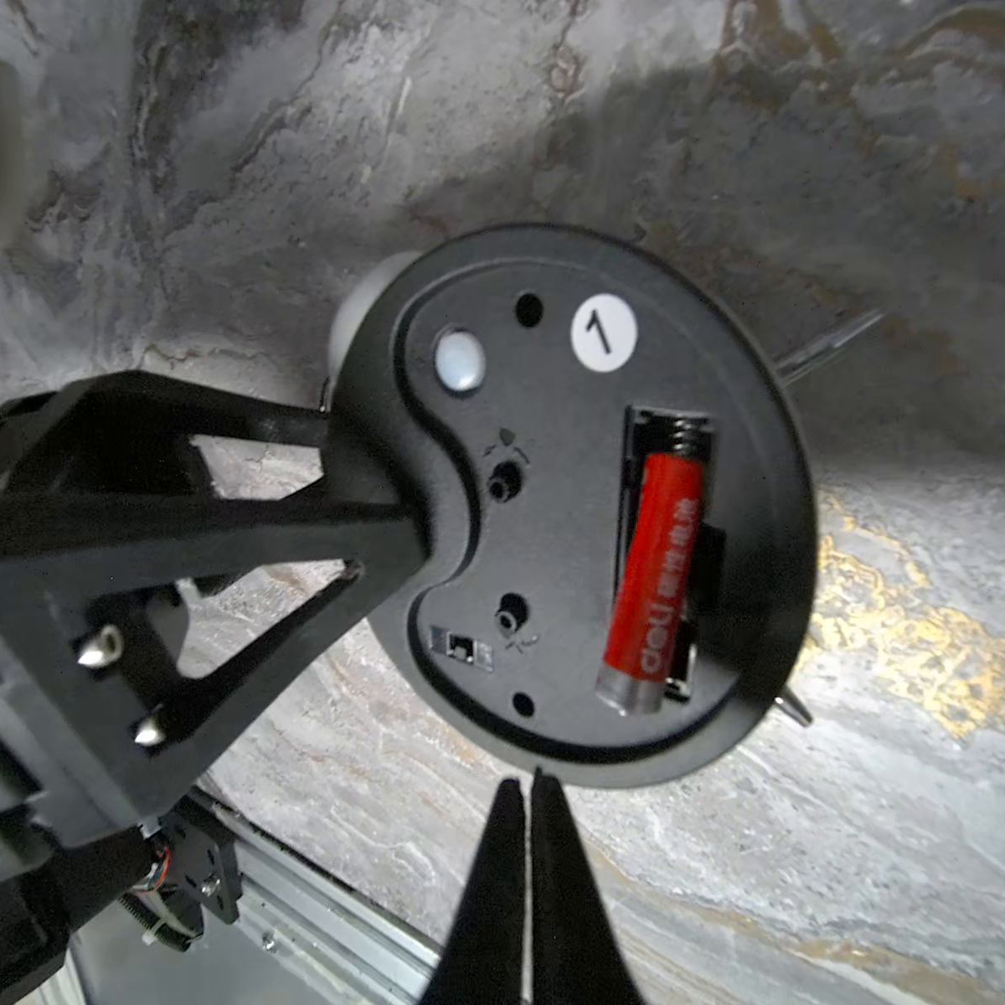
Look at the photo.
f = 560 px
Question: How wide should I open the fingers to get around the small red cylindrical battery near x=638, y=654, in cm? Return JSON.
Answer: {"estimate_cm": 1.1}

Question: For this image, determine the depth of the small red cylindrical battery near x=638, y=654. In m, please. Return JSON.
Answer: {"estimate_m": 0.101}

